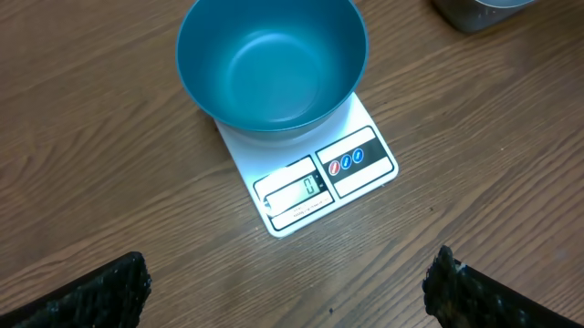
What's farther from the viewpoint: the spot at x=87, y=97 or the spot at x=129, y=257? spot at x=87, y=97
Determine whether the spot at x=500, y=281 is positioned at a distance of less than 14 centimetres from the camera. no
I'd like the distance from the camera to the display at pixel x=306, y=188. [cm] 30.7
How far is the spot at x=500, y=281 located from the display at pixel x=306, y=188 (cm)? 21.6
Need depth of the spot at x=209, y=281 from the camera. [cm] 30.0
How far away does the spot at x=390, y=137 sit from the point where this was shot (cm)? 33.8
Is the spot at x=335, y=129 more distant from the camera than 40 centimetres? no
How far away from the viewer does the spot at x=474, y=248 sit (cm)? 30.3
